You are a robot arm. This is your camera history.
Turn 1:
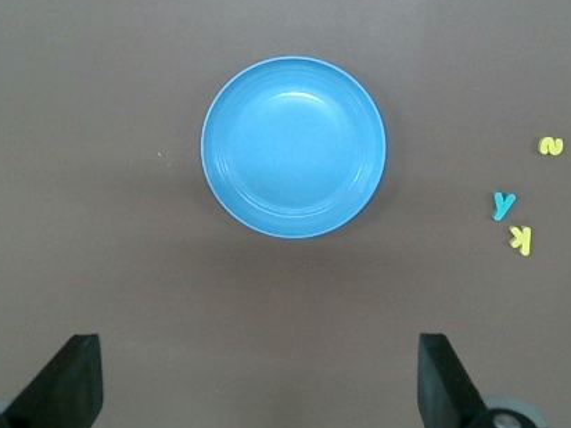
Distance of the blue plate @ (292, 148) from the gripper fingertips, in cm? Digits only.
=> 43.5
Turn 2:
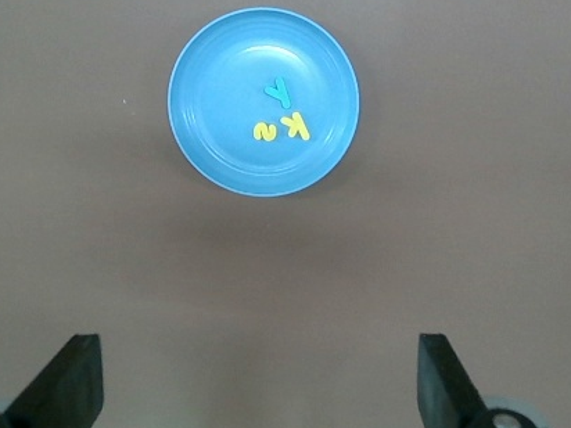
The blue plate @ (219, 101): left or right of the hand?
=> left
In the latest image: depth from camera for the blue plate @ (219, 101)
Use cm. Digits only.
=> 57.5
